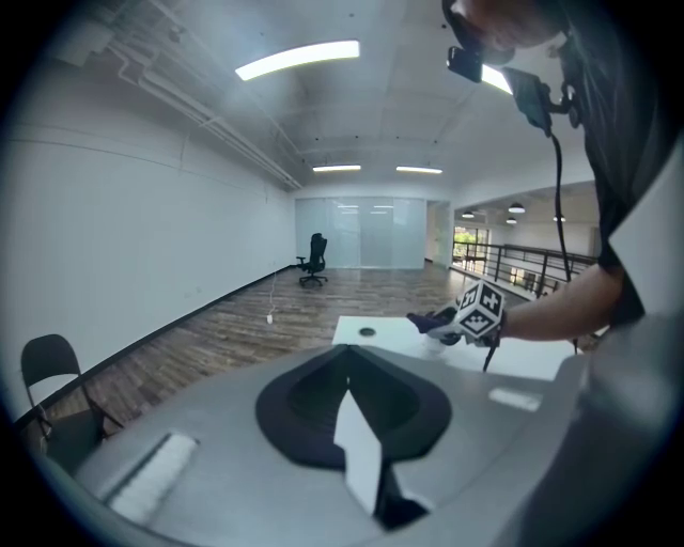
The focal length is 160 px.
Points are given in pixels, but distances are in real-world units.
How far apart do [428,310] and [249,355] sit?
2288 mm

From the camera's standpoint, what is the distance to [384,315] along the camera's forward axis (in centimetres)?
208.1

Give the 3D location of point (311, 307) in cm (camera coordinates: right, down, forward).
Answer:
(-45.5, 58.9, 235.7)

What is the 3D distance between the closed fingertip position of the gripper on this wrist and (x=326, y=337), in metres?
1.71

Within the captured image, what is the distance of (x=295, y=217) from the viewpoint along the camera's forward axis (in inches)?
187.52

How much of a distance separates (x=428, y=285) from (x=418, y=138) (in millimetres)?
3510

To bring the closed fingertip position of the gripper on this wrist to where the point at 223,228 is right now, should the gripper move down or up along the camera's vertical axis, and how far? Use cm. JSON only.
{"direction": "up", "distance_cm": 74.0}

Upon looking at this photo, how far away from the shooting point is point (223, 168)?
2143 millimetres

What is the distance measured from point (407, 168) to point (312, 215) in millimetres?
2914

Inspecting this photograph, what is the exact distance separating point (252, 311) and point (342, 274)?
8.157 ft

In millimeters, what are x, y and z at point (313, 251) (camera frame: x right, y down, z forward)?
(-555, -324, 3130)

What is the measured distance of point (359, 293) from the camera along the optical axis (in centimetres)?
287.7

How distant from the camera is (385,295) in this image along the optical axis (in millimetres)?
2743

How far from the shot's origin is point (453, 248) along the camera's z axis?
4428mm

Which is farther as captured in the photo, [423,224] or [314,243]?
[423,224]

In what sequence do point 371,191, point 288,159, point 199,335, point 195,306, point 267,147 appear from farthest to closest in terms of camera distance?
1. point 371,191
2. point 288,159
3. point 267,147
4. point 195,306
5. point 199,335

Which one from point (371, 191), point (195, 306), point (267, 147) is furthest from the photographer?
point (371, 191)

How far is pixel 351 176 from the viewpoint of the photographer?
4407 millimetres

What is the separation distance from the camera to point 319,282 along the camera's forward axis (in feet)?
10.89

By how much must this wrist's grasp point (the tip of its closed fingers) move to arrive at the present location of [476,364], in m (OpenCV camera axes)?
(0.366, 0.218, 0.222)

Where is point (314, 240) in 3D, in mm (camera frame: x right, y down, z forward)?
(-532, -533, 3108)

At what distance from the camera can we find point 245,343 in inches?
57.86

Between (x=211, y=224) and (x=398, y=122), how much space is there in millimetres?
4081

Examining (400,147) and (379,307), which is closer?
(379,307)

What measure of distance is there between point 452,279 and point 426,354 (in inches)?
155.98

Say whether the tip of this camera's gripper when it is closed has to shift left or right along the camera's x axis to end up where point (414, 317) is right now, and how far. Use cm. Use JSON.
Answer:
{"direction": "right", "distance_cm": 18.4}

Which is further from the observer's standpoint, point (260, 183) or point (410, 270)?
point (410, 270)
